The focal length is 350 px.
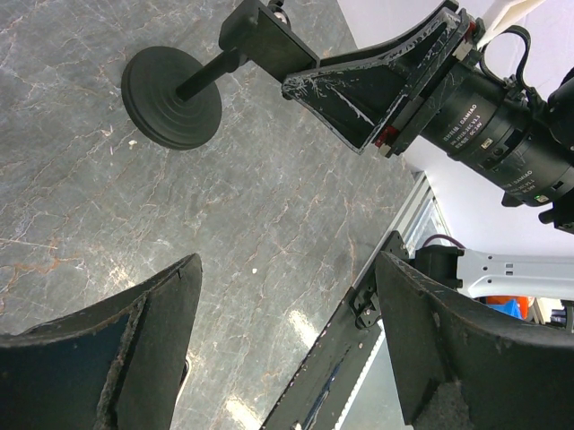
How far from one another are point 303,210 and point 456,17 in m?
0.343

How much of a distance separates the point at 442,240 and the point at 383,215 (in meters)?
0.261

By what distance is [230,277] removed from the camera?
417 mm

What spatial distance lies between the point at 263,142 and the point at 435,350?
1.373ft

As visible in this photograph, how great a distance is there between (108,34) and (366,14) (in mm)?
506

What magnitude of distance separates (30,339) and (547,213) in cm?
31.3

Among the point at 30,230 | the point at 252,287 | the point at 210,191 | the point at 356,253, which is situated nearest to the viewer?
the point at 30,230

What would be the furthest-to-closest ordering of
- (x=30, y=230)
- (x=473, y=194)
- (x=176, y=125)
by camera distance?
(x=473, y=194), (x=176, y=125), (x=30, y=230)

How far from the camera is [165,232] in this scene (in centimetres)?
36.7

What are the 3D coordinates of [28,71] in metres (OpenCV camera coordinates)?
(-0.226, -0.124, 0.297)

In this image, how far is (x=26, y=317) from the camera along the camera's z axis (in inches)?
10.95

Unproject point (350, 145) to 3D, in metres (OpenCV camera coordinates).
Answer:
(0.043, -0.052, 0.260)

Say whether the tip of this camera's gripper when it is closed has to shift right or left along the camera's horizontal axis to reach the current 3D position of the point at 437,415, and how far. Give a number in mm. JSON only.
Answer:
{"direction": "right", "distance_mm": 38}

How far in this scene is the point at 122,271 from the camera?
333 mm

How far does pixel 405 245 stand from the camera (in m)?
0.692

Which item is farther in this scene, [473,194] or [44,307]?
[473,194]

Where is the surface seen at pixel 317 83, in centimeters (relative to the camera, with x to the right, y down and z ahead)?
(1.8, -9.5, 25.0)

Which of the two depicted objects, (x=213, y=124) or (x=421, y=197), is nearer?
(x=213, y=124)

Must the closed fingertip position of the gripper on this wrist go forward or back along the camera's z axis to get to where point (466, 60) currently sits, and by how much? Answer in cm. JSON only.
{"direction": "forward", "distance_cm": 5.0}

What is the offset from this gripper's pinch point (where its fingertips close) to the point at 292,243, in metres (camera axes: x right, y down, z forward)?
(0.002, 0.019, 0.346)

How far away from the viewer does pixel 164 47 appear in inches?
14.79

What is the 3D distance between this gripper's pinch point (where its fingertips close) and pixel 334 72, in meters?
0.152

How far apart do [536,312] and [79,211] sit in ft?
5.155

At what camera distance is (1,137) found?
28.0 cm

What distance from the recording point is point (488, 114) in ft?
0.729

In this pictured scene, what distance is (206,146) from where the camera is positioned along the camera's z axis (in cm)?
41.4

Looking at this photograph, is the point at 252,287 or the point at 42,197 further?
the point at 252,287
